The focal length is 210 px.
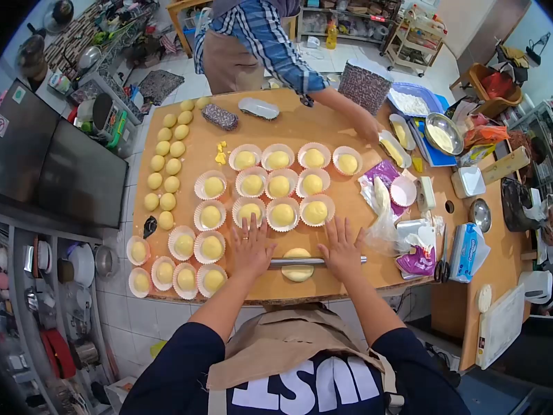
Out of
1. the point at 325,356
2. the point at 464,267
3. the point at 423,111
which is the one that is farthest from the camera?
the point at 423,111

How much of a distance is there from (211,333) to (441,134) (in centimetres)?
89.9

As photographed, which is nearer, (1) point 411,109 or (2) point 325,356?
(2) point 325,356

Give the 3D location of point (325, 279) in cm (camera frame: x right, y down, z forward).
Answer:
(13.4, 19.8, 54.7)

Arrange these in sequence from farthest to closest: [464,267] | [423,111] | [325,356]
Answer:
[423,111], [464,267], [325,356]

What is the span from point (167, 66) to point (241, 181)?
7.704 ft

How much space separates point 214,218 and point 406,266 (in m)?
0.548

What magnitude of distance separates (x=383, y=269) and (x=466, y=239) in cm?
31.9

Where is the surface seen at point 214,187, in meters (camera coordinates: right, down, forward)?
(-0.182, -0.060, 0.605)

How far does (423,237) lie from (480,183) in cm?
37.5

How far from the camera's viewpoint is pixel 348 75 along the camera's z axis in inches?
21.02

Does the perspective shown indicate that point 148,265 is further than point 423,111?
No

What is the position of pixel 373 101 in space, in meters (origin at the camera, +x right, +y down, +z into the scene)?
(0.305, -0.342, 0.569)

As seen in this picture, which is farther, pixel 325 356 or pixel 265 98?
pixel 265 98

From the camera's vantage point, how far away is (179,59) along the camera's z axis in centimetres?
176.2

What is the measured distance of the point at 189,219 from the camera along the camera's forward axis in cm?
60.3

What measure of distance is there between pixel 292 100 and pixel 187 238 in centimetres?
56.6

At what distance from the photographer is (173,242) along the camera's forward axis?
558 mm

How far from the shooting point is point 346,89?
1.900ft

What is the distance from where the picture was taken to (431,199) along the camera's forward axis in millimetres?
526

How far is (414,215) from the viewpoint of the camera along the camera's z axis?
1.886ft

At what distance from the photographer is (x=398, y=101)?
65.8 cm

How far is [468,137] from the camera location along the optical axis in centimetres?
49.8
